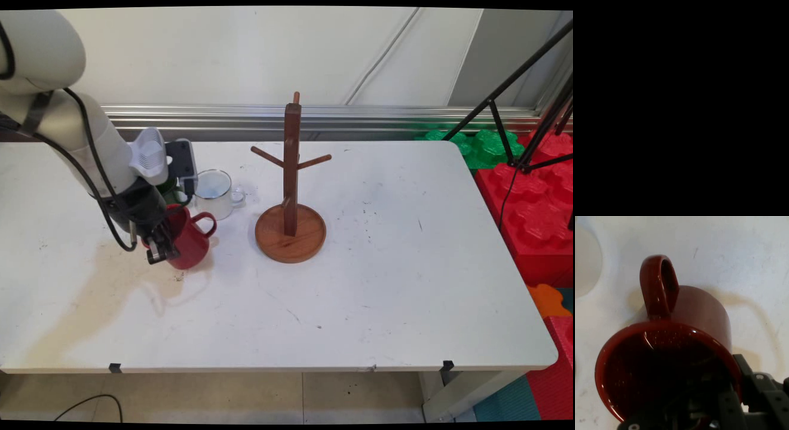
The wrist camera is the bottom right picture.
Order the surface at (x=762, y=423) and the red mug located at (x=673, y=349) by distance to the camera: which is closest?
Of the surface at (x=762, y=423) and the red mug located at (x=673, y=349), the shallower in depth is the surface at (x=762, y=423).
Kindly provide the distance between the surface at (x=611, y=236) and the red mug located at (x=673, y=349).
The direct distance between the surface at (x=611, y=236) and the red mug located at (x=673, y=349) works out to 14 centimetres.
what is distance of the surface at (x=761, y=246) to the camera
Seen from the camera, the surface at (x=761, y=246) lies at a depth of 27 centimetres.
